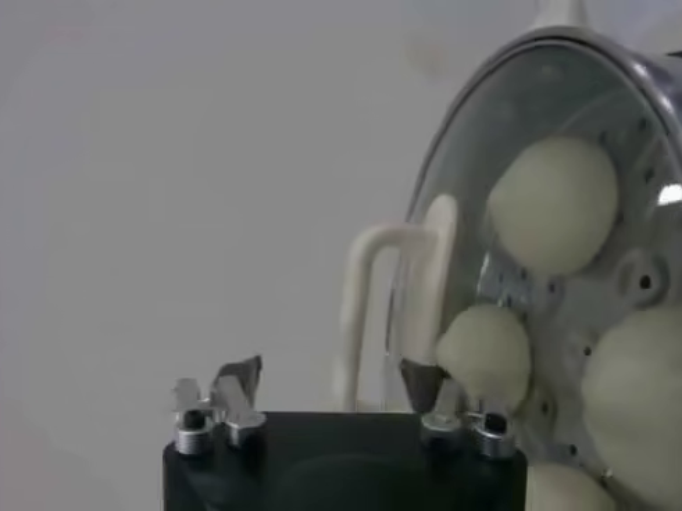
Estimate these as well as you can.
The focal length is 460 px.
the depth at the surface at <196, 257>? Say it as you would aloud.
=> Fifty-five centimetres
Distance of the surface at <143, 320> from camera < 88 centimetres? Answer yes or no.
=> Yes
Camera-to-surface at <588, 272> range? Say it as you would aloud.
=> Twenty-six centimetres
Which of the surface at <70, 395> and the surface at <535, 236> is at the front, depth-wise?
=> The surface at <535, 236>
Estimate, in the real 3D scene, the distance from the surface at <242, 79> to the surface at <143, 320>. Say it as you would aloud.
=> Thirty-two centimetres
Depth estimate for the surface at <242, 79>, please. Say it as you would aloud.
=> Fifty-six centimetres
Looking at this photo, what's the depth of the surface at <313, 311>? Say it as you would aloud.
=> Fifty-eight centimetres
